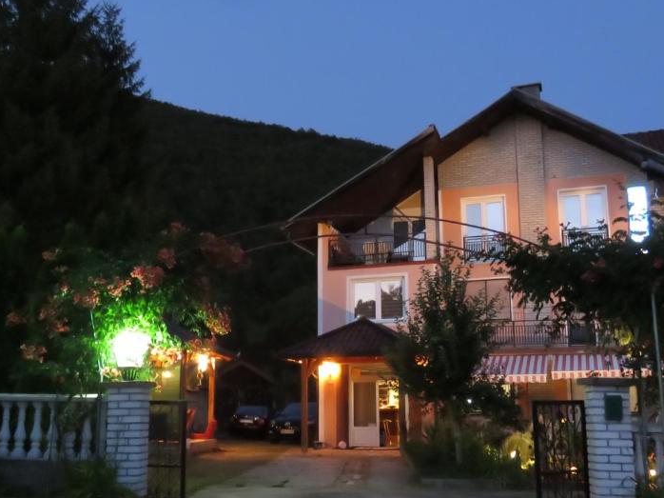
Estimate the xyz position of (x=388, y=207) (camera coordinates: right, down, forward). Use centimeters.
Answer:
(195, -144, 2594)

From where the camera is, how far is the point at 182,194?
5204 centimetres

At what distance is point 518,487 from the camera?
11.9 meters

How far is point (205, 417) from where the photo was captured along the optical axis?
2403 cm

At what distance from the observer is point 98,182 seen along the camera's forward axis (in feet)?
67.1

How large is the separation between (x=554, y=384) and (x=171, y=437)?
15811 millimetres

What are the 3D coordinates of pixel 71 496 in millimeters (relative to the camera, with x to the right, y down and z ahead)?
(-2820, 2681, 7899)

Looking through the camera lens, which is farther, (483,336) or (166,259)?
(483,336)

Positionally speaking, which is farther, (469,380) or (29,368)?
(469,380)

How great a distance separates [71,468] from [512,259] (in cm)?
577

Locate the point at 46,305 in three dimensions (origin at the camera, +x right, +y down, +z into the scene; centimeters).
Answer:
(-387, 76, 993)

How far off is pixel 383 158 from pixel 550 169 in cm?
524

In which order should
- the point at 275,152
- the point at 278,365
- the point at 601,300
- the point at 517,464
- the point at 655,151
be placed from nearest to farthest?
the point at 601,300 < the point at 517,464 < the point at 655,151 < the point at 278,365 < the point at 275,152

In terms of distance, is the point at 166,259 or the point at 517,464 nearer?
the point at 166,259

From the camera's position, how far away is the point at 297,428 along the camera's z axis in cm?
2751

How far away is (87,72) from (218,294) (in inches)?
563

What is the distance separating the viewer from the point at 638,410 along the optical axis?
8.70 m

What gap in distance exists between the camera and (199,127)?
7963cm

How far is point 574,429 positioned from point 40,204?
15.3 metres

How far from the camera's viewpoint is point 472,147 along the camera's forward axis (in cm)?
2457

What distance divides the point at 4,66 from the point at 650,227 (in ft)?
60.2

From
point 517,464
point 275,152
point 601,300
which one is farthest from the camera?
point 275,152

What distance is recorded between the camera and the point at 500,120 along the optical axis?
2438cm
